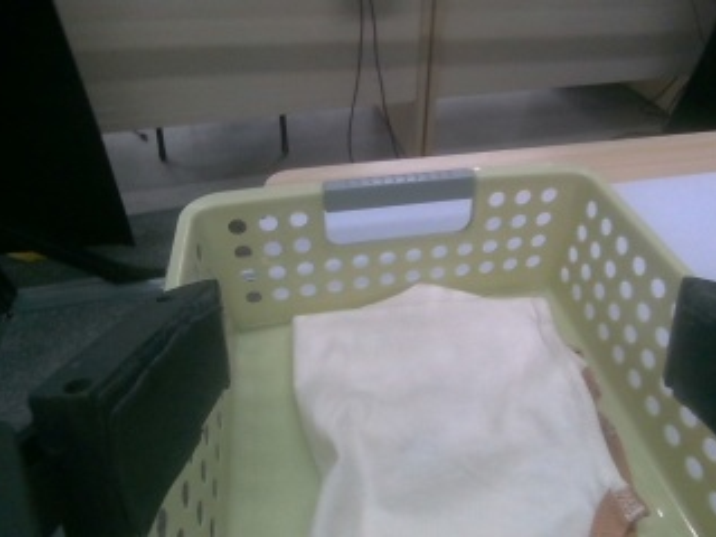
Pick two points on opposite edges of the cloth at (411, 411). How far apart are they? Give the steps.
True size ≈ 13.6 cm
Endpoints: (300, 411), (600, 411)
Size in pixels = 600 - 300 = 300 px
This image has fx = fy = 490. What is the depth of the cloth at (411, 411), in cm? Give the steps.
Distance from the camera = focal length * true size / size in pixels = 490 * 13.6 / 300 = 22.2 cm
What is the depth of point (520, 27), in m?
1.407
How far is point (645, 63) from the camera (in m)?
1.599
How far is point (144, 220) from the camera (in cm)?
129.2
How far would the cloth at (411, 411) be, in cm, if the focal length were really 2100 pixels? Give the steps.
Distance from the camera = focal length * true size / size in pixels = 2100 * 13.6 / 300 = 95.2 cm
